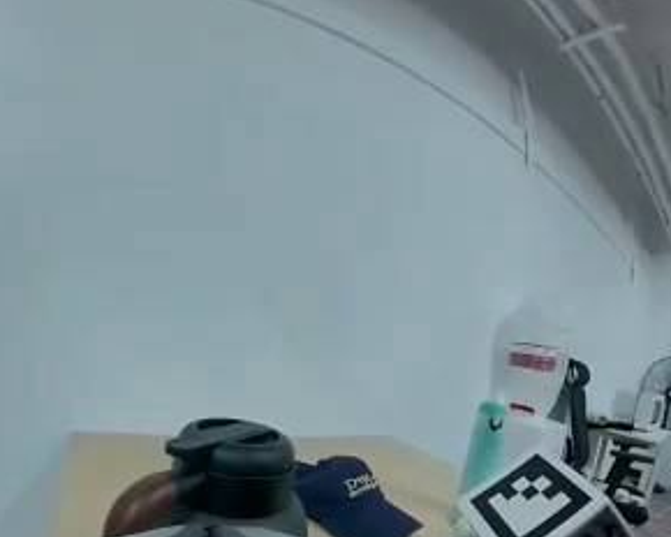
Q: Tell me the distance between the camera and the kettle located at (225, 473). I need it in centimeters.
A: 20.5 cm.
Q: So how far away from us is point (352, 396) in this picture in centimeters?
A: 118.1 cm.
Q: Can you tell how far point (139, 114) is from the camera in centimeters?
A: 87.6 cm.
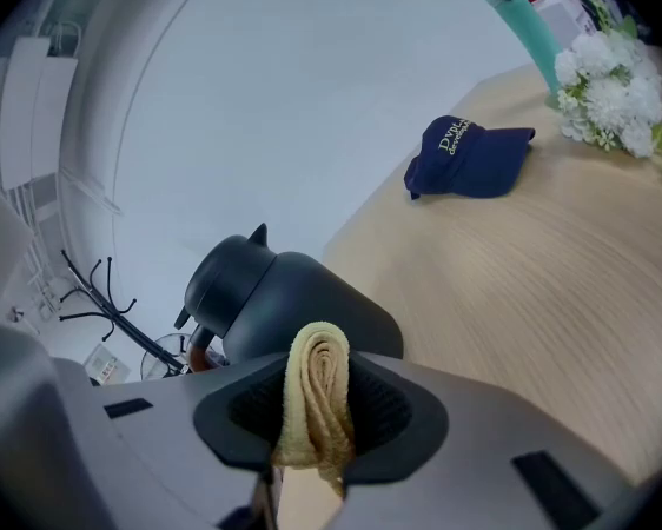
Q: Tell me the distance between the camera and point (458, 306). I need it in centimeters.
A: 17.2 cm.
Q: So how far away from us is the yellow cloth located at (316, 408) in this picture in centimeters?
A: 7.8 cm.
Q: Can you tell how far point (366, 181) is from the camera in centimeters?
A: 72.8 cm.
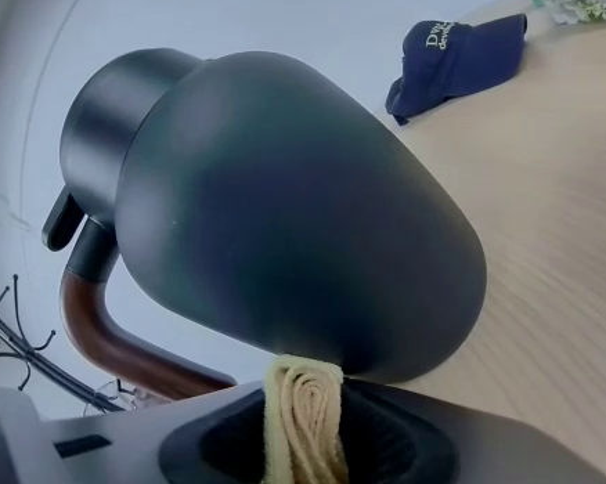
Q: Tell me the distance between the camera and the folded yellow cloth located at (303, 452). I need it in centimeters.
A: 6.6 cm.
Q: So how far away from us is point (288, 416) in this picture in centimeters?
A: 7.3 cm.
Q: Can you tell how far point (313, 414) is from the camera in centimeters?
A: 7.7 cm.
